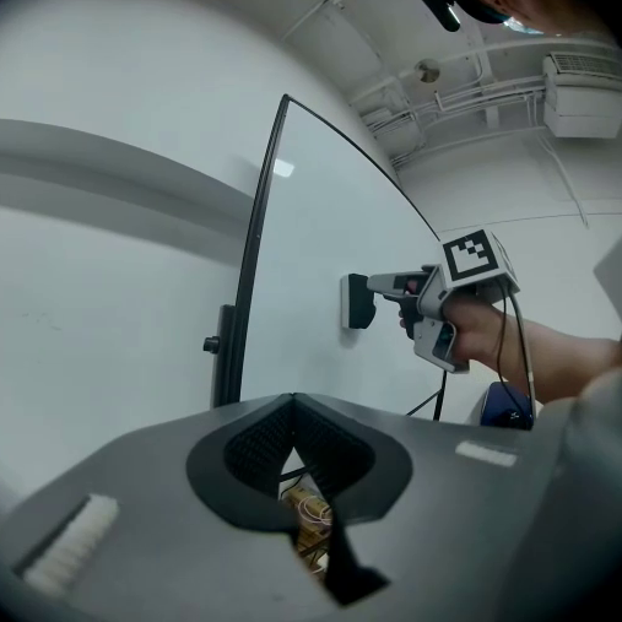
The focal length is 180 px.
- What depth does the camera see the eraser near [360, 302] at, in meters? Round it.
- Looks like 0.37 m.
